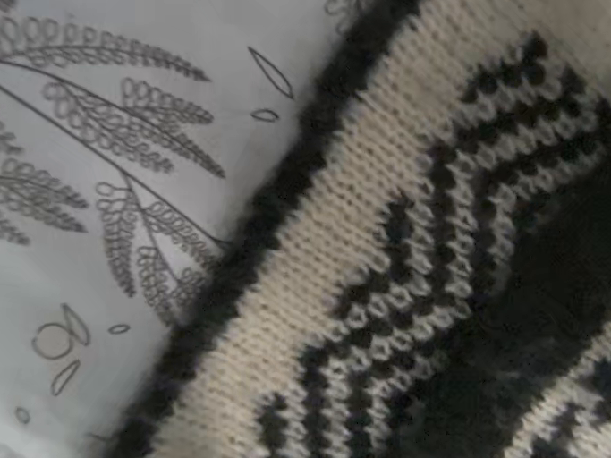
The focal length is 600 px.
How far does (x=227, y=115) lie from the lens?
0.312 feet

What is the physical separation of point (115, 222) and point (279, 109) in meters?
0.030

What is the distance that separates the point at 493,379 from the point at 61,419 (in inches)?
2.85

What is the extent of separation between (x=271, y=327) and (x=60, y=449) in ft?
0.138

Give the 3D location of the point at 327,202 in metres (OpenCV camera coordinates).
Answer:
(0.004, -0.004, 0.096)

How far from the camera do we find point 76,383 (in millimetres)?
111

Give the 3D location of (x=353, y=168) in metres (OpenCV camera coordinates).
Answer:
(0.008, -0.009, 0.094)

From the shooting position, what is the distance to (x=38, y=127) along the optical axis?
0.095 meters

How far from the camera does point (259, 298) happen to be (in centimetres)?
10.2

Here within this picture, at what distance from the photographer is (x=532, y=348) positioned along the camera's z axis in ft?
0.318

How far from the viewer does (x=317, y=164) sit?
96mm

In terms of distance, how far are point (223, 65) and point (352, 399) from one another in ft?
0.182

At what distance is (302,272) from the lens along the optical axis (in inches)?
3.91

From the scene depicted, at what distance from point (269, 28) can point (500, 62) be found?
0.035 metres

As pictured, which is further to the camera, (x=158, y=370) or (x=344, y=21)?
(x=158, y=370)

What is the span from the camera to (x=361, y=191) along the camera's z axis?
94 millimetres

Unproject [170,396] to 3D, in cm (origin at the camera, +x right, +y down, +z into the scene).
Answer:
(-2.1, 2.6, 11.0)

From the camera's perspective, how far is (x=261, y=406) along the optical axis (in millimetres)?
107
